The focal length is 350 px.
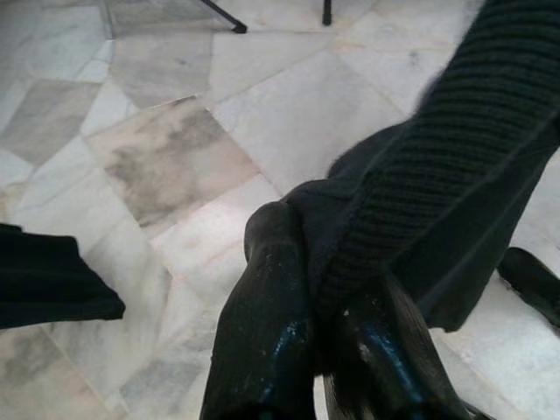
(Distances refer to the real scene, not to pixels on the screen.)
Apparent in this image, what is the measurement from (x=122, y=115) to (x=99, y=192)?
8.34 inches

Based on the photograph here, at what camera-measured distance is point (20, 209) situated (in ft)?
3.002

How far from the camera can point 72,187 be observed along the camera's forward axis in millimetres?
893

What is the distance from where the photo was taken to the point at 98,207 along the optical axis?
0.860m

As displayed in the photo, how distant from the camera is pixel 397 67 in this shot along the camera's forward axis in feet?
2.617

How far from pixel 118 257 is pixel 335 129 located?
0.578m

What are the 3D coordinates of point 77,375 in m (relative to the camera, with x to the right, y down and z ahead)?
(-0.449, 0.362, 0.777)

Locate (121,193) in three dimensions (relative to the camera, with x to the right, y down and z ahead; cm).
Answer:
(-38.7, -4.6, 85.4)

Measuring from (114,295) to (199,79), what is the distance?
55.3 cm

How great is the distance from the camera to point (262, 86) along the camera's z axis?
2.775 feet

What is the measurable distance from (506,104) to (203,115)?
2.766 feet

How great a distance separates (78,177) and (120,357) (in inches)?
18.15

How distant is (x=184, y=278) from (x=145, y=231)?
0.152 m

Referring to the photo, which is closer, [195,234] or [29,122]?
[195,234]

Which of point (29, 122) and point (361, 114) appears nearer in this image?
point (361, 114)

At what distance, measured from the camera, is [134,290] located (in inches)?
30.99

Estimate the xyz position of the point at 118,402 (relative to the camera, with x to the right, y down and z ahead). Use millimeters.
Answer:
(-340, 399, 737)

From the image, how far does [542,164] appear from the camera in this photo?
0.419 feet

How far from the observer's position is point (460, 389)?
1.949ft

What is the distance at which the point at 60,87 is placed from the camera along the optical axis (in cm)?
99.0

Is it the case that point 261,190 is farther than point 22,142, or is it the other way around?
point 22,142
